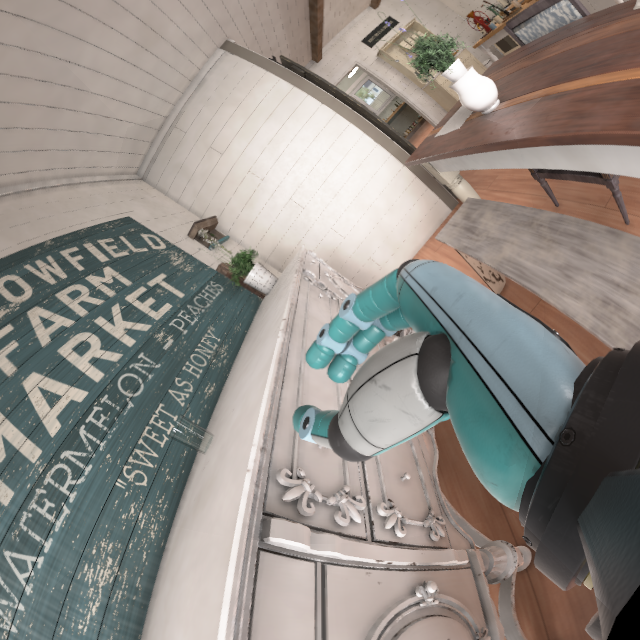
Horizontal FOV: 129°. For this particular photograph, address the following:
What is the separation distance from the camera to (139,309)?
3.308 ft

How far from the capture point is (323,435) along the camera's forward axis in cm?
13.2

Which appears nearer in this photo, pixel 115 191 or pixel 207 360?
pixel 207 360

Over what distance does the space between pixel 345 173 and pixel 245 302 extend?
4.920ft

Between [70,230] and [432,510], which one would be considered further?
[70,230]

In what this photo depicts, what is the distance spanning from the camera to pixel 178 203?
92.08 inches

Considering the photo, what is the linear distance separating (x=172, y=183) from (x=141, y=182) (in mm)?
334

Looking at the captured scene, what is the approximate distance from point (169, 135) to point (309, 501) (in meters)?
2.97

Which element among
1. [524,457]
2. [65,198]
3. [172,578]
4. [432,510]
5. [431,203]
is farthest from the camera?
[431,203]

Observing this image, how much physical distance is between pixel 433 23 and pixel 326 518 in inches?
275.06

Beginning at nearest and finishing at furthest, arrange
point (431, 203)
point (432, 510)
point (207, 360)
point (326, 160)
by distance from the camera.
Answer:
point (432, 510) → point (207, 360) → point (326, 160) → point (431, 203)

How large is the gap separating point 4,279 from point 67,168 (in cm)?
129.1

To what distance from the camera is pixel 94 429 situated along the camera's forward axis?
547 mm

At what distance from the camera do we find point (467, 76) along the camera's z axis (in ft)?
2.09

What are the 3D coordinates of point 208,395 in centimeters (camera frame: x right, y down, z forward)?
(-39.1, 26.5, 92.3)

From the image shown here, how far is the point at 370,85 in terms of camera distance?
7.73 metres

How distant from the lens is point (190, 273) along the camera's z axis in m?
1.48

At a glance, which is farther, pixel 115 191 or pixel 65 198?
pixel 115 191

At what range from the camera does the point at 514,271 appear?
76.2cm

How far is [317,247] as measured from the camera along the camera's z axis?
8.410ft

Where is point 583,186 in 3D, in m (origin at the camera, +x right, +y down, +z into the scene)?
(1.542, -0.781, 1.022)

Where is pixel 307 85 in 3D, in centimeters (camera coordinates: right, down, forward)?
(-10.9, -204.5, 189.5)

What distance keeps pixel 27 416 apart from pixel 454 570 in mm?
1036
